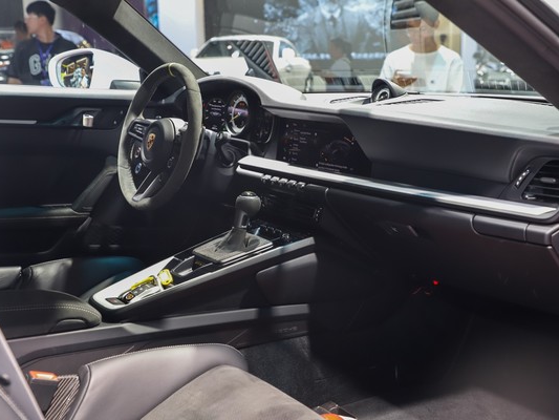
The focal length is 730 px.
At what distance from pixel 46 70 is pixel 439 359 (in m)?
2.40

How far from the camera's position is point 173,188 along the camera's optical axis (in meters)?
2.23

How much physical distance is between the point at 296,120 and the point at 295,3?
32.7 ft

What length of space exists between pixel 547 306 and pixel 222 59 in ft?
11.7

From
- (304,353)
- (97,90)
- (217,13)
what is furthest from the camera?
(217,13)

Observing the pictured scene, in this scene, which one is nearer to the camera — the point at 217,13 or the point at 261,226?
the point at 261,226

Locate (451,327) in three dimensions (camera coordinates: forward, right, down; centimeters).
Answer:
(277, 66, 45)

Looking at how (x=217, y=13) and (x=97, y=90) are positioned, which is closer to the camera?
(x=97, y=90)

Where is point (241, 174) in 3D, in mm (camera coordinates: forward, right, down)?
(2609, -136, -126)

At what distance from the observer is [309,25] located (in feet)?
39.3

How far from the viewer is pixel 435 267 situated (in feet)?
7.68

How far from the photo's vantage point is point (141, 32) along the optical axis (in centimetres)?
285

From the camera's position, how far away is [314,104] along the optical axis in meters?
2.47

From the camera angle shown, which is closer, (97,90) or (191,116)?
(191,116)

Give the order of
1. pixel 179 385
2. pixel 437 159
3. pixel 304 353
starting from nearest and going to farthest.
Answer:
pixel 179 385 → pixel 437 159 → pixel 304 353

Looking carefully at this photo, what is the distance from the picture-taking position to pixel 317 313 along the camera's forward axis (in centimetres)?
252

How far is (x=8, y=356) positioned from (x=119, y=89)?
2.50 m

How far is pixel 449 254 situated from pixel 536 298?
0.92 ft

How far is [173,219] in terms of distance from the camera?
3038 mm

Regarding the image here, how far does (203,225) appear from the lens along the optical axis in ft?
9.64

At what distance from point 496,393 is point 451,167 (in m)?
0.95

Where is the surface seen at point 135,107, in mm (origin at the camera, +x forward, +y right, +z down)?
(2609, -515, -367)

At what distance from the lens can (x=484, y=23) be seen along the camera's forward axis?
139 centimetres
